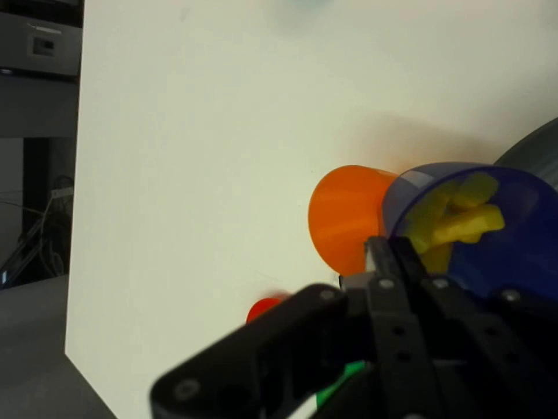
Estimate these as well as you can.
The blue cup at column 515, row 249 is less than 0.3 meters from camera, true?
yes
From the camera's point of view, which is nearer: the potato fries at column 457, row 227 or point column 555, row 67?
the potato fries at column 457, row 227
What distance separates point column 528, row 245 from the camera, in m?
0.185 meters
